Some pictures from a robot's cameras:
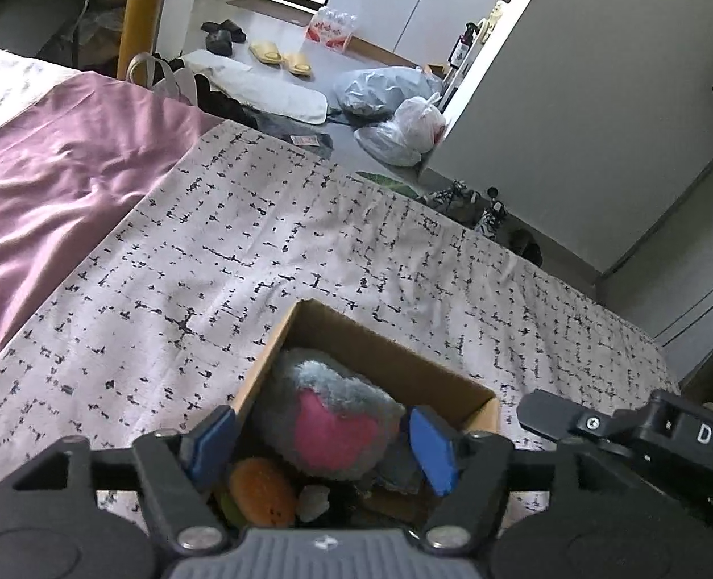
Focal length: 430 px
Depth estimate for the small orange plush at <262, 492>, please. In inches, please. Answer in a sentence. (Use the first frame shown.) The small orange plush at <262, 492> has a depth from the camera of 8.6 inches.
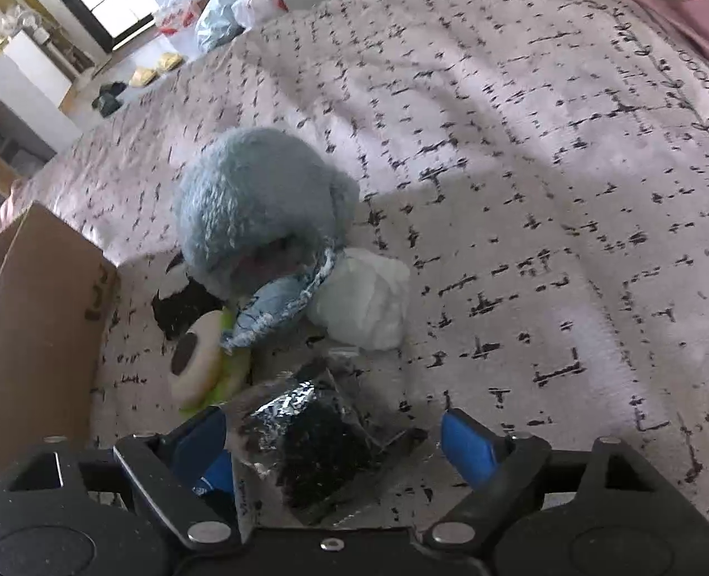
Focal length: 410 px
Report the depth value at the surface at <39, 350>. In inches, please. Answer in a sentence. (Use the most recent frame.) The surface at <39, 350> is at a depth of 8.1 inches.
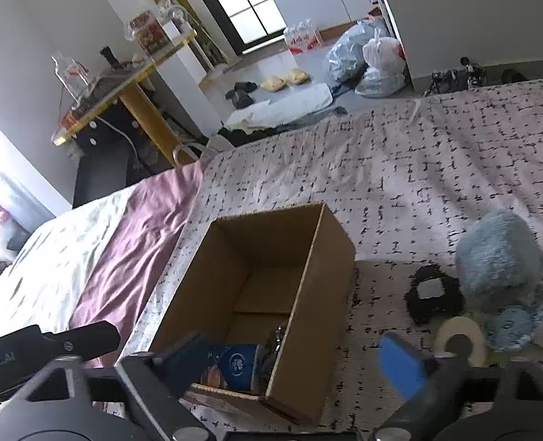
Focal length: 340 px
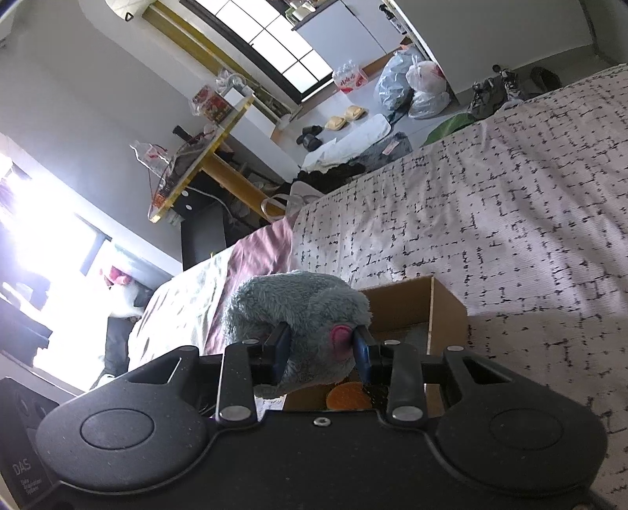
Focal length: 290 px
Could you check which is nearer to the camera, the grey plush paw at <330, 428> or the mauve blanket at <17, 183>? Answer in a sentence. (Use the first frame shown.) Between the grey plush paw at <330, 428> and the mauve blanket at <17, 183>, the lens is nearest to the grey plush paw.
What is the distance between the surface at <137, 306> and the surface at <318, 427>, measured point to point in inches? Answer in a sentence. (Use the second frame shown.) The direct distance between the surface at <137, 306> and the surface at <318, 427> works out to 7.4 inches.
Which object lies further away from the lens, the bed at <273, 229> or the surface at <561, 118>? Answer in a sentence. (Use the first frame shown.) Measured from the camera, the farther of the bed at <273, 229> and the surface at <561, 118> is the surface at <561, 118>.
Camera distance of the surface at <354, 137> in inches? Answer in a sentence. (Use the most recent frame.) Seen from the camera, the surface at <354, 137> lies at a depth of 65.7 inches.
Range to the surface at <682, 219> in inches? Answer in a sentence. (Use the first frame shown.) The surface at <682, 219> sits 48.9 inches from the camera.
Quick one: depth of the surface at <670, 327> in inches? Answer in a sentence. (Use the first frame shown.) Along the camera's viewing axis, the surface at <670, 327> is 45.3 inches out.
